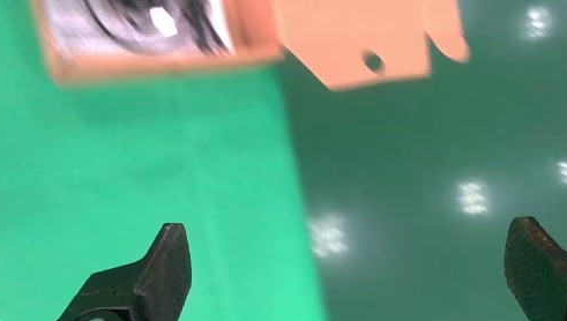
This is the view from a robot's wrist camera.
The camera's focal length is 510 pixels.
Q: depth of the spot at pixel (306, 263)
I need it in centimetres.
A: 49.0 centimetres
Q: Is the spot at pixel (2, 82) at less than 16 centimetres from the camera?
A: no
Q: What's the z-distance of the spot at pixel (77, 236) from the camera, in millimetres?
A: 383 millimetres
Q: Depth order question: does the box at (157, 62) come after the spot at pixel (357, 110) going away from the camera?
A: no
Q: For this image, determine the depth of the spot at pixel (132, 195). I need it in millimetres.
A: 410 millimetres
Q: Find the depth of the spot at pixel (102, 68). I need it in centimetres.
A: 40.0 centimetres
